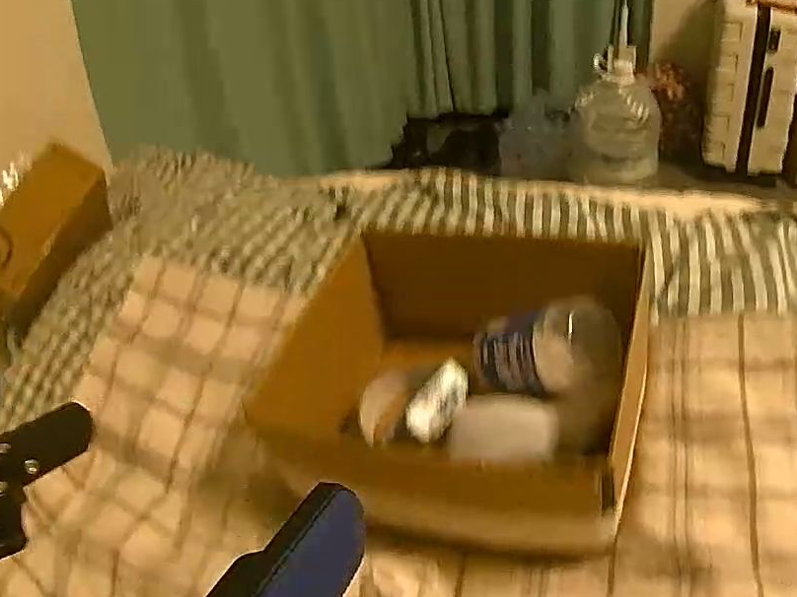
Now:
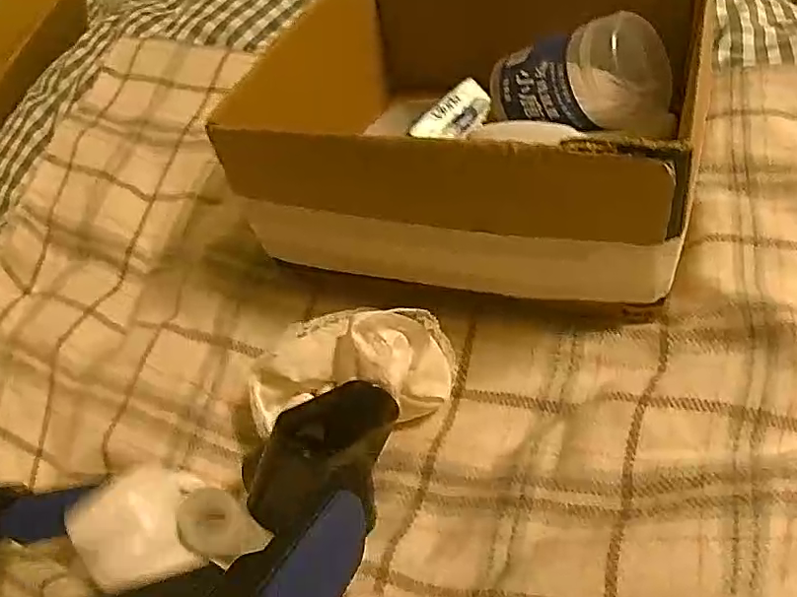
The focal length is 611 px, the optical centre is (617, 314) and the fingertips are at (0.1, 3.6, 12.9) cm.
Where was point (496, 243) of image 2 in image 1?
[477, 515]
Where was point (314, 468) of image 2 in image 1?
out of view
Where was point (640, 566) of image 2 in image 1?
out of view
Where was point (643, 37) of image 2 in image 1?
[593, 322]
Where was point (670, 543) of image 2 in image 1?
out of view
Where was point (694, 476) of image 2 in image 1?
out of view
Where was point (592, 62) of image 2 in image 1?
[552, 344]
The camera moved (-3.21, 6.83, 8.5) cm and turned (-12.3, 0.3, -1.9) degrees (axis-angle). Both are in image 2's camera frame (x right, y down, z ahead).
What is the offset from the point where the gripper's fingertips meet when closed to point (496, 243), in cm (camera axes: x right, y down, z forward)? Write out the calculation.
Same point in image 1: (477, 515)
Lens distortion: too large to triangulate
Depth: about 25.3 cm
Right of the camera = (x - centre x) * depth / focal length = (496 - 617) * 25.3 / 611 = -5.0 cm
Down from the camera = (y - centre y) * depth / focal length = (243 - 314) * 25.3 / 611 = -2.9 cm
From the fingertips = (right, down, depth) - fingertips = (-5.0, -2.9, 25.3) - (0.1, 3.6, 12.9) = (-5.1, -6.5, 12.4) cm
Is that point where the fingertips would close? no
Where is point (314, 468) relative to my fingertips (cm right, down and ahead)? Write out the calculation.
Same point in image 1: out of view, so can't triangulate
Depth: about 19.9 cm
Right of the camera: about -11.1 cm
Down from the camera: about 5.6 cm
From the fingertips = (right, down, depth) - fingertips = (-11.1, 5.6, 19.9) - (0.1, 3.6, 12.9) = (-11.2, 2.0, 7.0) cm
Is that point where the fingertips would close? no
